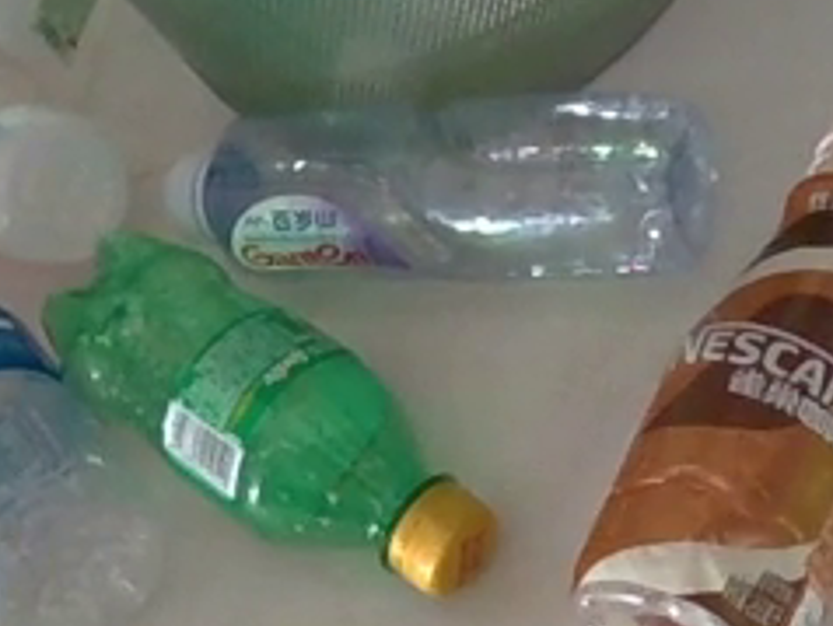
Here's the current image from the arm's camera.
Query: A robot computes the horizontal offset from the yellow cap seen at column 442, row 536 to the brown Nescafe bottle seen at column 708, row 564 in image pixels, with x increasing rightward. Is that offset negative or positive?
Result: positive
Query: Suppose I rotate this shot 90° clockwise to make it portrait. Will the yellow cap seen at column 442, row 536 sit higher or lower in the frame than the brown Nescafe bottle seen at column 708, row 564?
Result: higher
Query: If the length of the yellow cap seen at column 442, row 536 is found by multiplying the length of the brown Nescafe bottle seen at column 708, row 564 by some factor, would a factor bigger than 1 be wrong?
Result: yes
